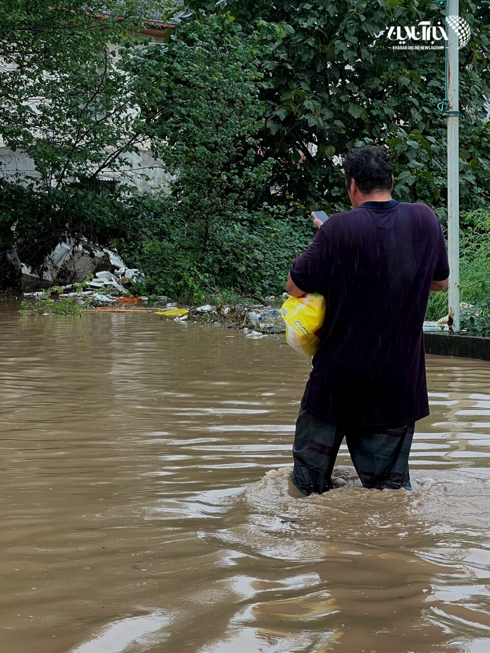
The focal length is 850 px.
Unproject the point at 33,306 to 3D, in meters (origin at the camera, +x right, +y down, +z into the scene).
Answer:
(-3.69, -0.35, 14.85)

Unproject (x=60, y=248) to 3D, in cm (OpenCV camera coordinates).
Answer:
(-430, -183, 1991)

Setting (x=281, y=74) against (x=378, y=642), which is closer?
(x=378, y=642)

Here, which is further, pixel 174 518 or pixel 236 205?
pixel 236 205

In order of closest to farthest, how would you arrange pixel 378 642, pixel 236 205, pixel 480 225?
pixel 378 642, pixel 480 225, pixel 236 205

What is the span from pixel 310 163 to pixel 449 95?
35.5ft

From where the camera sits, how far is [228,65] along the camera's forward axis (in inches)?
694

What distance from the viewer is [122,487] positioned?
434 centimetres

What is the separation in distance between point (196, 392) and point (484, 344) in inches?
145

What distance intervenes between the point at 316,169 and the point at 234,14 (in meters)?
4.06

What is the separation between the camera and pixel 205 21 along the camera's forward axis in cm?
1870

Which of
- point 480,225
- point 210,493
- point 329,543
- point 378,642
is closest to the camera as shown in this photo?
point 378,642

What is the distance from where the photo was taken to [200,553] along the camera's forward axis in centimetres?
334

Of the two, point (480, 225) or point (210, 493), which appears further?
point (480, 225)

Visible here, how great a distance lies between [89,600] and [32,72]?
17.8 m

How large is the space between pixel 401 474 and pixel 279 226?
15038mm

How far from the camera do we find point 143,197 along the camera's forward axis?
20.1 m

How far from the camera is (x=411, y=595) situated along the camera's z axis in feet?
9.41

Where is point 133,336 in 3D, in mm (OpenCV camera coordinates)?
(-1503, 134, 11469)

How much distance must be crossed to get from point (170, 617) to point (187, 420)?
3445 mm

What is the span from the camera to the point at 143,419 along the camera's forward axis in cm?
614

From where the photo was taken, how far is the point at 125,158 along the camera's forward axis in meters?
20.1

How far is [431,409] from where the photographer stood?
6.60 metres
